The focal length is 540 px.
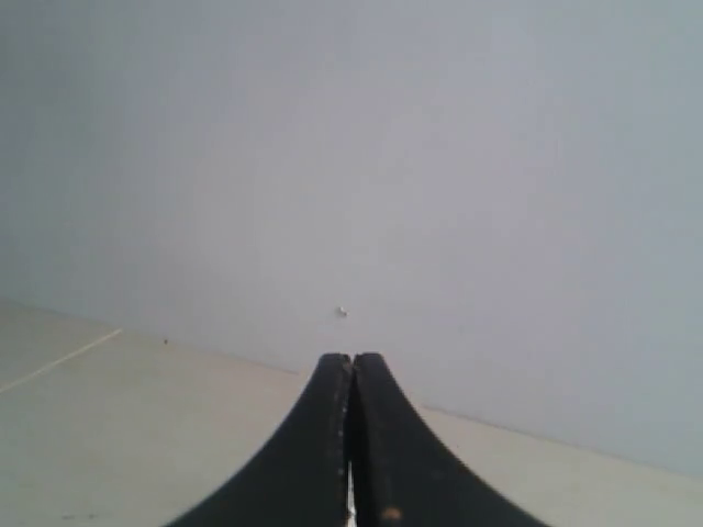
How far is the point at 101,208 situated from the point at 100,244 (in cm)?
6.9

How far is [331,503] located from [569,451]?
2.264ft

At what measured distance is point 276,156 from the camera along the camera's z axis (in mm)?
725

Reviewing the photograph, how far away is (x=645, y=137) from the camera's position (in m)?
0.53

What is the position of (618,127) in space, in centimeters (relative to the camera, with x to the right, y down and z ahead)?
(26.2, -11.1, 53.2)

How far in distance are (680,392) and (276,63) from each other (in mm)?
598

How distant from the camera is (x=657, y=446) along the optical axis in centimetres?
62.2

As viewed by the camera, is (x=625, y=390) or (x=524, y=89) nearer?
(x=524, y=89)

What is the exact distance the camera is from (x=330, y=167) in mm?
694

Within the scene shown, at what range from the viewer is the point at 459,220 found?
639 millimetres

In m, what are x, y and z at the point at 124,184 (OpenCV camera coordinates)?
(-0.356, -0.090, 0.863)

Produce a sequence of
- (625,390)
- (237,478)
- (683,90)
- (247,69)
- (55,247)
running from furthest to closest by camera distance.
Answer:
(55,247)
(247,69)
(625,390)
(683,90)
(237,478)

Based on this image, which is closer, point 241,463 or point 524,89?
point 524,89

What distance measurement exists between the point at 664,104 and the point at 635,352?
0.869 ft

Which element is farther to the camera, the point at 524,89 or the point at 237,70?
the point at 237,70

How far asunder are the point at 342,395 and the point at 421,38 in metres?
0.56

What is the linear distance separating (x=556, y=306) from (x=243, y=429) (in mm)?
421

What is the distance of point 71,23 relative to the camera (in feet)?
2.63

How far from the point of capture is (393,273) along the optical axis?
0.70 metres

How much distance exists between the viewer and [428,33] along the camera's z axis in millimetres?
585

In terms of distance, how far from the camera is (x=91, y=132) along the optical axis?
0.86 m

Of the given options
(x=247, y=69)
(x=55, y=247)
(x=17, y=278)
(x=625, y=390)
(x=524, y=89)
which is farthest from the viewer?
(x=17, y=278)

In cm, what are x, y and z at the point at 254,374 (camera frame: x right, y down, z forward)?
(-14.8, 20.6, 84.0)
